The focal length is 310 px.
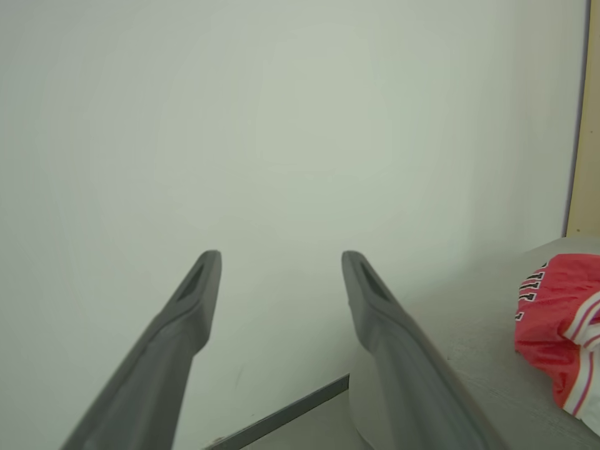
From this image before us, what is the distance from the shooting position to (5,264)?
1.450ft

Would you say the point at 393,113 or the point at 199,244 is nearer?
the point at 199,244

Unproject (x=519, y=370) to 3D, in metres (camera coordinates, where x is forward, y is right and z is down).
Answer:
(0.418, 0.307, 0.205)

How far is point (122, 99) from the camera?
0.50 m

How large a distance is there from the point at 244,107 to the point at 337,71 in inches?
9.89

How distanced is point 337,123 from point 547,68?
1090 millimetres

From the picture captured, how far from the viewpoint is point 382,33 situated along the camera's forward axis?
763mm

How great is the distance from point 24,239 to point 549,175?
183.6cm

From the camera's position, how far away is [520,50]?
1.09 m

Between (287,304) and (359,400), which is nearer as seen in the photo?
(359,400)

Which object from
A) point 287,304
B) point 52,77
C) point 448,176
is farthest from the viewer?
point 448,176

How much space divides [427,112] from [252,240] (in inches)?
24.79

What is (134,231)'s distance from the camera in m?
0.54

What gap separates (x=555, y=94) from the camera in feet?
4.25

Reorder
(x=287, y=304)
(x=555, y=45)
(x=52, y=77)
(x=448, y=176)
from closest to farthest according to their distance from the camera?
(x=52, y=77), (x=287, y=304), (x=448, y=176), (x=555, y=45)

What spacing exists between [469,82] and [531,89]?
1.396 feet

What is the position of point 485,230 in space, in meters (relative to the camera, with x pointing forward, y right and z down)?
(1.166, 0.700, 0.023)

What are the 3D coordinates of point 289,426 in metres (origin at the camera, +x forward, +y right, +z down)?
(0.765, -0.029, 0.530)

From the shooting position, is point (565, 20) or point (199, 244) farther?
point (565, 20)

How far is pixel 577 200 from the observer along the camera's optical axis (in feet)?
4.53

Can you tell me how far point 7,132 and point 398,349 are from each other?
1.997 feet

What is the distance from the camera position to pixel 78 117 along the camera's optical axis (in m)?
0.47

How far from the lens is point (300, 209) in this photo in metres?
0.72
